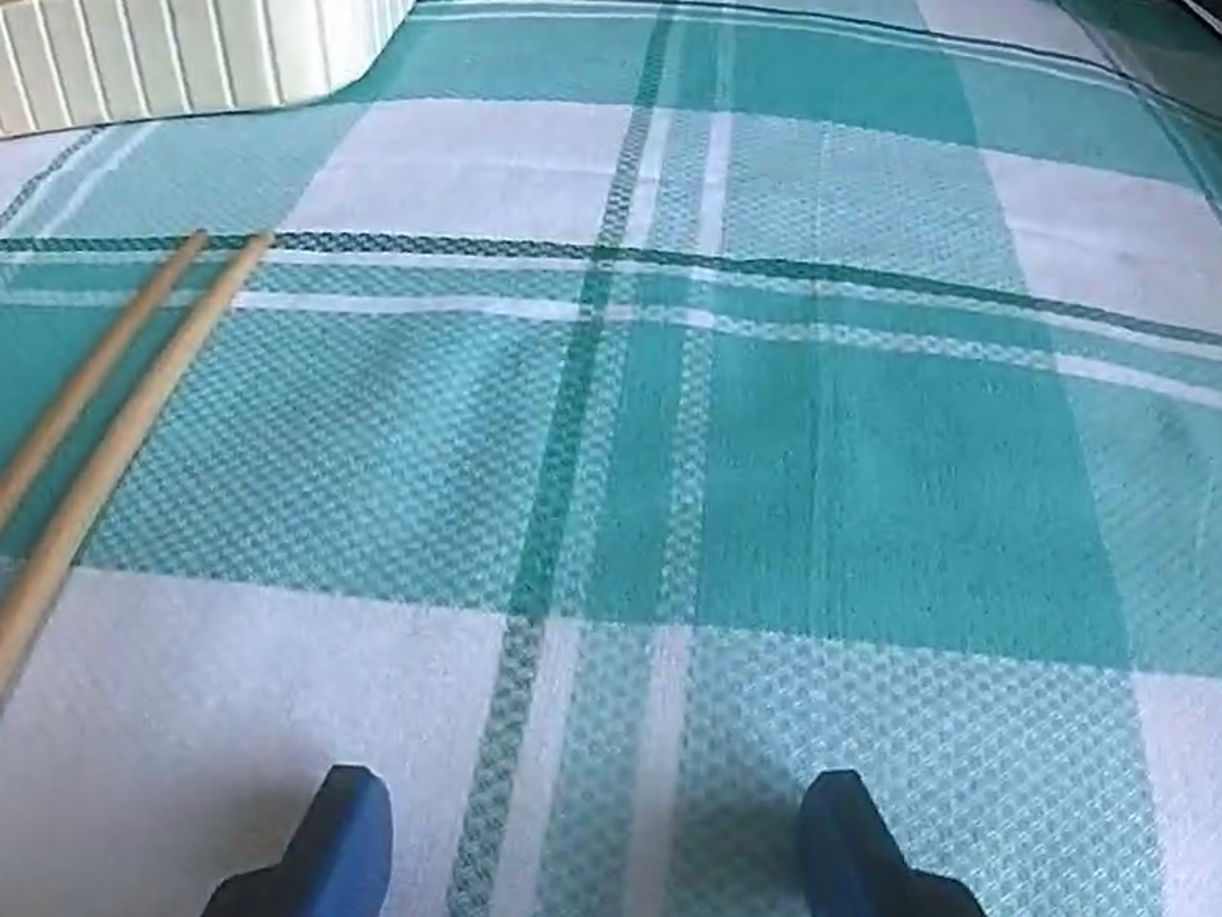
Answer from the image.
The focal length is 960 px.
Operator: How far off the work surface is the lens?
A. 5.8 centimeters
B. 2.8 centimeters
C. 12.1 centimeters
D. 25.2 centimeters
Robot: C.
